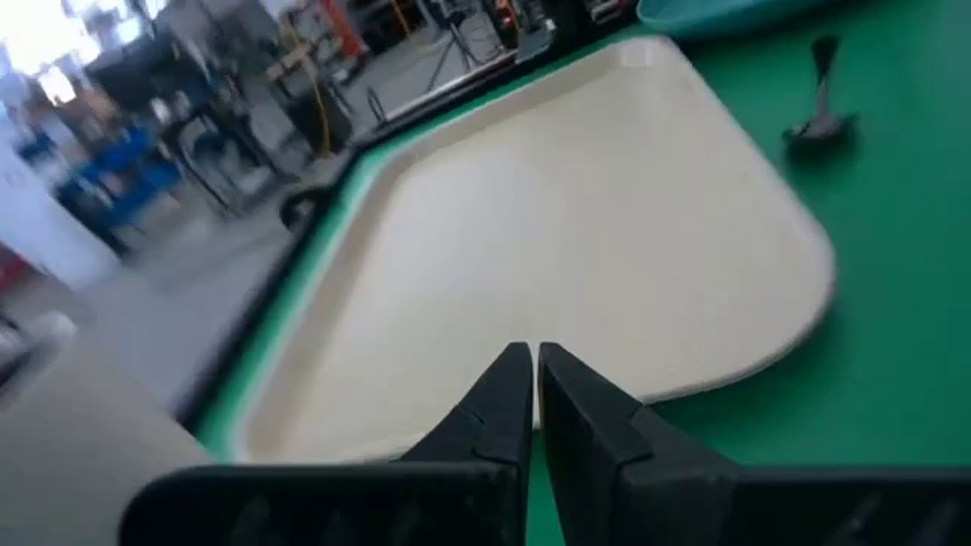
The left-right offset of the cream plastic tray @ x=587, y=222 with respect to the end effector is 53 millimeters to the right.
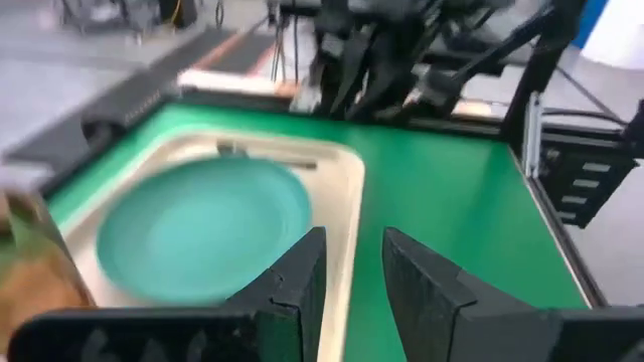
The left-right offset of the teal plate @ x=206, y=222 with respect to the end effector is 174 millimeters to the left.
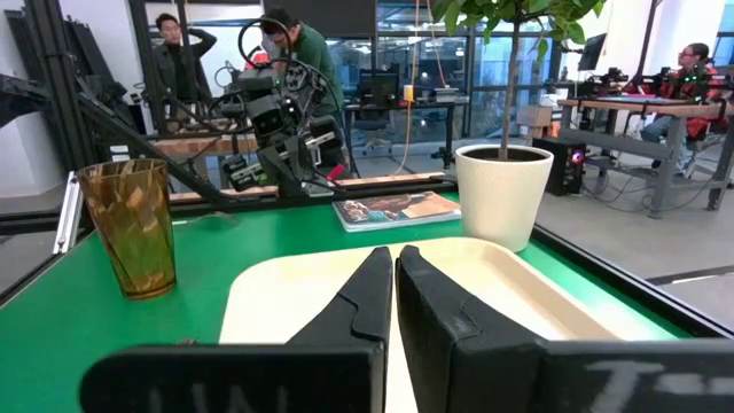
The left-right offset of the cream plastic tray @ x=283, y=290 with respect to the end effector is 107 millimeters to the left.
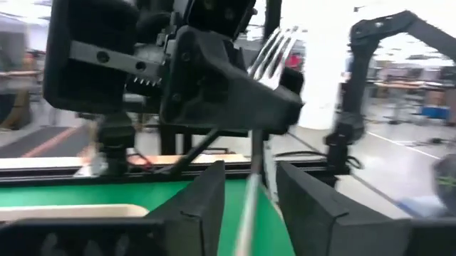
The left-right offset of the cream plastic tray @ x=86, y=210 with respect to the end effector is 281 millimeters to the left.
